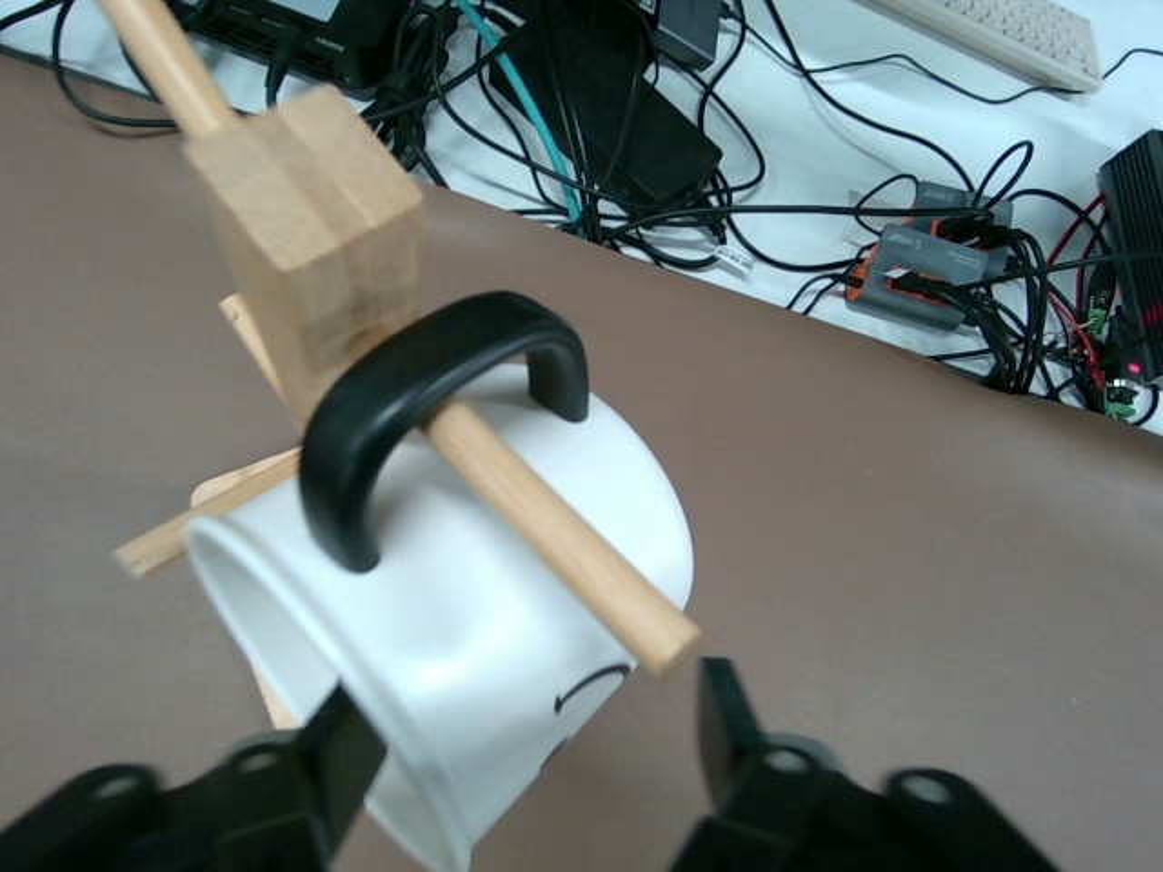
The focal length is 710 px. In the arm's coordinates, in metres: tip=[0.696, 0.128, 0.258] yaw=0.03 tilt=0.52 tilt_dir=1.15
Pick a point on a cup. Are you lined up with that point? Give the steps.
Cup: at (462, 649)
Going straight down, the gripper lands at: (543, 709)
Offset right in the image ≈ -0.022 m
Offset up in the image ≈ 0.011 m
Image right, in the arm's axes = (cos(yaw), sin(yaw)) = (cos(0.03), sin(0.03)) = (1.000, 0.030)
Image up, in the arm's axes = (-sin(yaw), cos(yaw)) = (-0.030, 1.000)
Move = offset right × image right + offset up × image up = -0.022 × (1.000, 0.030) + 0.011 × (-0.030, 1.000) = (-0.022, 0.010) m
Target = tip + move = (0.696, 0.128) + (-0.022, 0.010) = (0.674, 0.138) m
Distance to move = √((-0.022)² + 0.010²) = 0.024 m
Lined up (within 0.02 m)? 0.024 ≥ 0.02, so no
